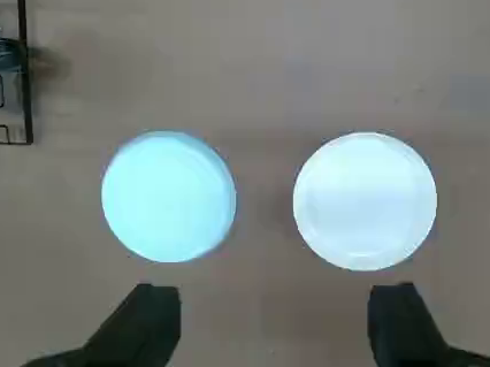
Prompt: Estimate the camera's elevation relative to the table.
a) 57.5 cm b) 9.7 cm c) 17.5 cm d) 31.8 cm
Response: a) 57.5 cm

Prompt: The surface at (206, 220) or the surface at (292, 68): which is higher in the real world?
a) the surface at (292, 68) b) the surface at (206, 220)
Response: b) the surface at (206, 220)

